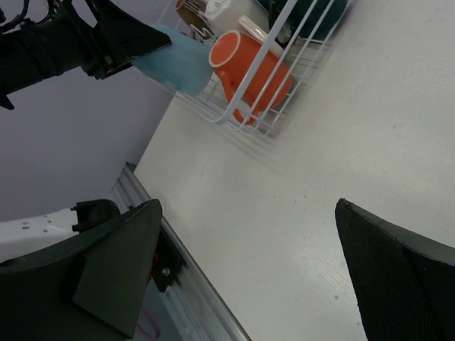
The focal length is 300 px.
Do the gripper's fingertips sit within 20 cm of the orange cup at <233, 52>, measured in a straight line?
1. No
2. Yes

1

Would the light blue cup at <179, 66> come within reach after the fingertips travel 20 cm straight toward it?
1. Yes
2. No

2

